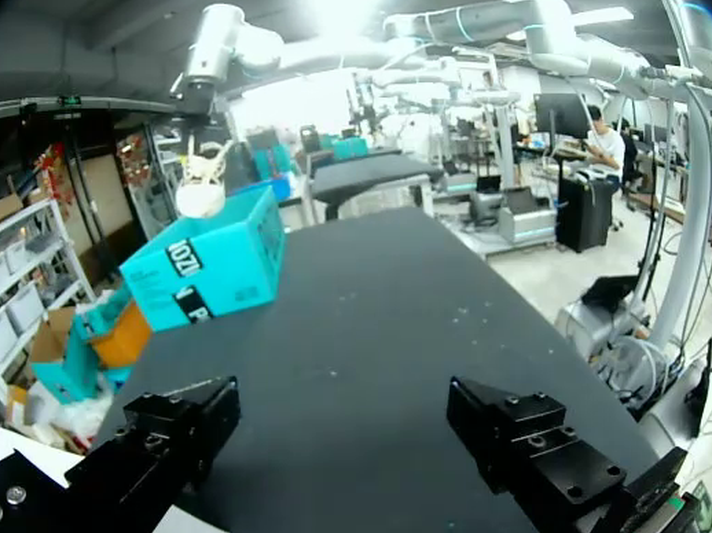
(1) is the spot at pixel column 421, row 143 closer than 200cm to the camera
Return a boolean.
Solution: false
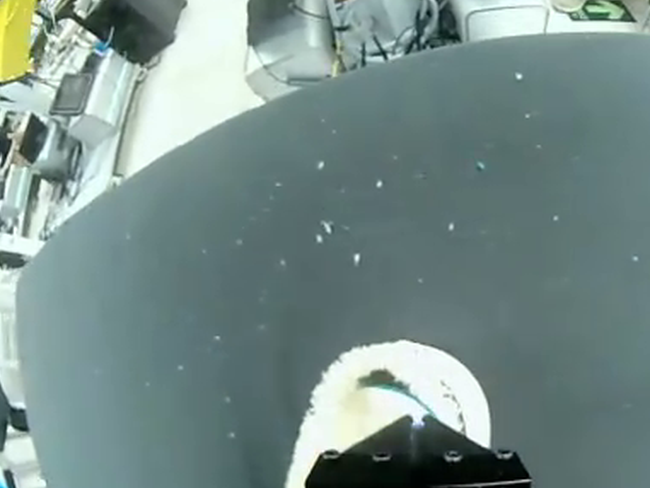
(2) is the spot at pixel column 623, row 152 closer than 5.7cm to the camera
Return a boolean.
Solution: false
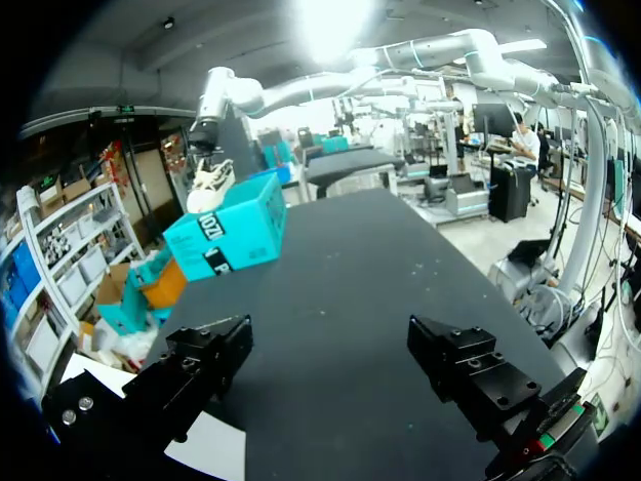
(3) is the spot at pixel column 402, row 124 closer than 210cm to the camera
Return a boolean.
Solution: false
